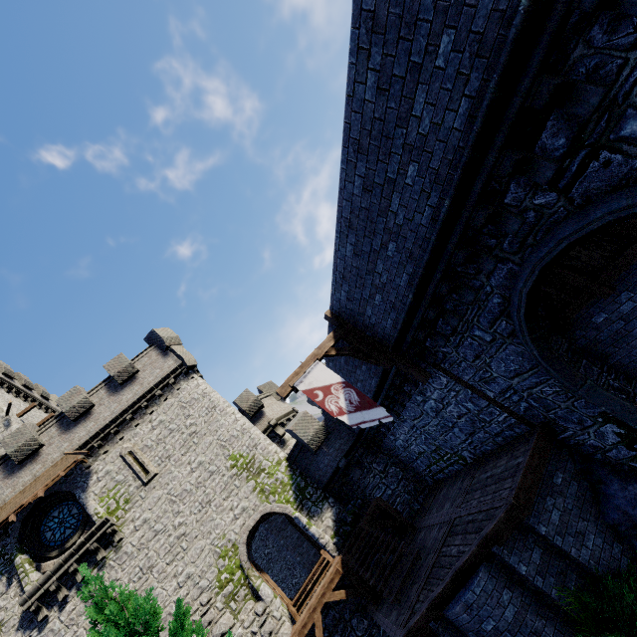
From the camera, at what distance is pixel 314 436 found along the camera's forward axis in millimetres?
17234

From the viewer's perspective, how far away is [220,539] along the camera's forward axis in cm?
1588

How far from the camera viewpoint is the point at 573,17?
399 cm

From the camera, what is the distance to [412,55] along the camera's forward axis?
4.90 meters

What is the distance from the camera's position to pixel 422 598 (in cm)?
895

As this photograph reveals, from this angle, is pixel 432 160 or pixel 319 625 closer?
pixel 432 160

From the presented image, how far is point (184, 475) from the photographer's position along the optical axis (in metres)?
17.6

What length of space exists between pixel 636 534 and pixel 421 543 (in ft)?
22.4

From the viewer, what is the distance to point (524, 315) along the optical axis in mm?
6758

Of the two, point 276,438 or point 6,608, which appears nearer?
point 6,608

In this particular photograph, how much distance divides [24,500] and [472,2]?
24.2m

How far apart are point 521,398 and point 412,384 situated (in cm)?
346

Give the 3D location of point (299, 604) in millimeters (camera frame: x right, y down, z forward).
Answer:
(-893, 13168, 14656)

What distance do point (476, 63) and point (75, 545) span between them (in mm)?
22631

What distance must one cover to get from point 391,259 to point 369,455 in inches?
527

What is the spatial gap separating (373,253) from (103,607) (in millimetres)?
11672

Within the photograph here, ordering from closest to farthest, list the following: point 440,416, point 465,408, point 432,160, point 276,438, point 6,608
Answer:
point 432,160, point 465,408, point 440,416, point 6,608, point 276,438

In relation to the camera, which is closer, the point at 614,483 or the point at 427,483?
the point at 614,483

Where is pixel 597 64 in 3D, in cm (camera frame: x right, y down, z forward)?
(360, -327, 410)

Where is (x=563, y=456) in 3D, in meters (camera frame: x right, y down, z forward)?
(6.63, 3.72, 8.60)

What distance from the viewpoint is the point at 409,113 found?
17.9 ft

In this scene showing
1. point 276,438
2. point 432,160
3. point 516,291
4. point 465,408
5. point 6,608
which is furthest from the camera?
point 276,438

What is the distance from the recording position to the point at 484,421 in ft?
33.9
